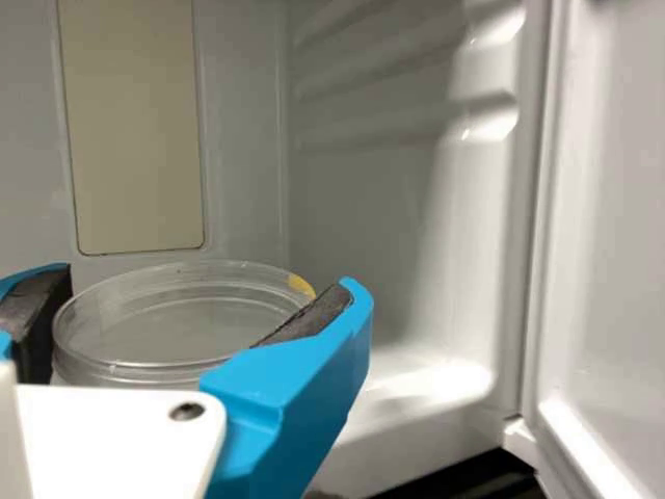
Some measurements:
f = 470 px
estimated depth of the beige panel near 133,136 (centimetres) = 34.7
depth of point 173,54 (centimetres) = 34.9
point 103,197 distance from viewpoint (centimetres) = 34.6
point 151,218 observed depth (centimetres) = 36.2
true distance point 114,24 to the beige panel near 133,136 (centimetres) = 7.7
point 100,32 to point 173,54 straight line (centimetres) = 4.9
point 182,105 camera range (centimetres) = 35.7
